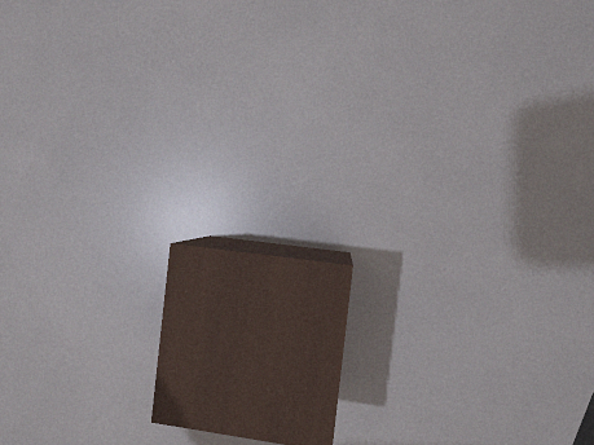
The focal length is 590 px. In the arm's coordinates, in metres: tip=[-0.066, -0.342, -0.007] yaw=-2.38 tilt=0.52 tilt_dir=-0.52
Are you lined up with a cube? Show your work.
Cube: pixel (253, 340)
Spot straight below the gripper: (284, 356)
Gap right in the picture ≈ -0.007 m
Gap up in the picture ≈ 0.003 m
Picture right, in the arm's axes = (cos(yaw), sin(yaw)) = (cos(-2.38), sin(-2.38)) = (-0.724, -0.690)
Picture up, in the arm's axes = (-sin(yaw), cos(yaw)) = (0.690, -0.724)
Move = gap right × picture right + gap up × picture up = -0.007 × (-0.724, -0.690) + 0.003 × (0.690, -0.724) = (0.007, 0.003) m
Target = tip + move = (-0.066, -0.342) + (0.007, 0.003) = (-0.059, -0.339) m
Length of the move = √(0.007² + 0.003²) = 0.008 m
Lined up (within 0.02 m)? 0.008 < 0.02, so yes
